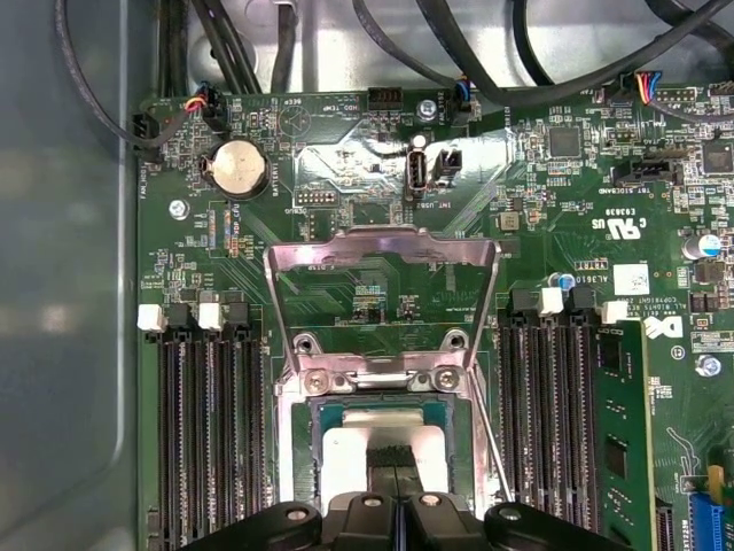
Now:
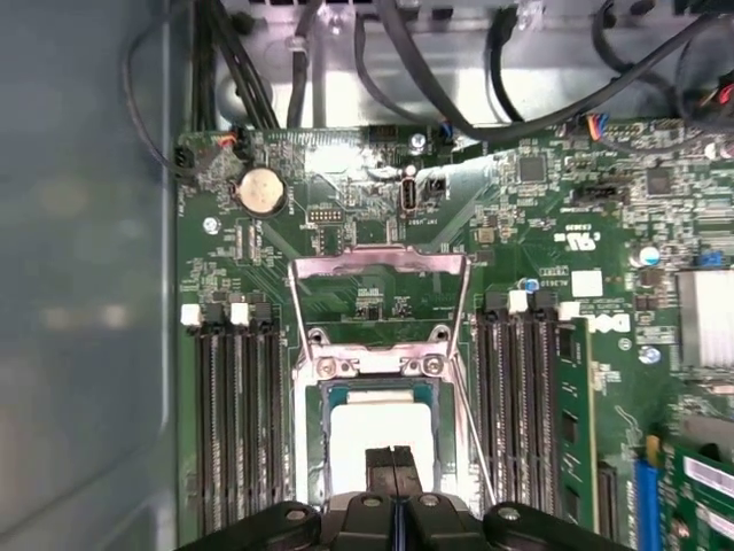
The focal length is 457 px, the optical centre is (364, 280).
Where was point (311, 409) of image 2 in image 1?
[298, 431]
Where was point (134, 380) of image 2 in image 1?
[75, 399]
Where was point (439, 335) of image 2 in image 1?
[454, 342]
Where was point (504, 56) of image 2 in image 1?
[529, 11]
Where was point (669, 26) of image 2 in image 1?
out of view
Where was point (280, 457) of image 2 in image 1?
[261, 489]
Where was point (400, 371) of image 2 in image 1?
[407, 385]
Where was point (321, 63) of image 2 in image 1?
[313, 20]
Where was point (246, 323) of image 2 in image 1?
[217, 327]
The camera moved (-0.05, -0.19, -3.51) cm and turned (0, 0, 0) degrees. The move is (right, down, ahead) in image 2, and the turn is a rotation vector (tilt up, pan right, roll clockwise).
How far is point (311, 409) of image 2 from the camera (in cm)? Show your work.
Same point in image 1: (298, 431)
Lens distortion: small
Without the rotation = (298, 431) rotated by (0, 0, 0) degrees = (298, 431)
Shift in y = 431 - 409 = 22 px
Pixels from centre = 431 - 280 = 151 px
Depth = (focal length · move down - pixels from centre · move ahead) / shift = (457 · (-0.19) - 151 · (-3.51)) / 22 = (-86.83 - (-530.01)) / 22 = 443.18 / 22 = 20.1 cm
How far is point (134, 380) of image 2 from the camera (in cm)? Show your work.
Same point in image 1: (75, 399)
Lens distortion: small
Without the rotation = (75, 399) rotated by (0, 0, 0) degrees = (75, 399)
Shift in x = 75 - 134 = -59 px
Pixels from centre = 75 - 364 = -289 px
Depth = (focal length · move right - pixels from centre · move ahead) / shift = (457 · (-0.05) - (-289) · (-3.51)) / (-59) = (-22.85 - 1014.39) / (-59) = -1037.24 / (-59) = 17.6 cm
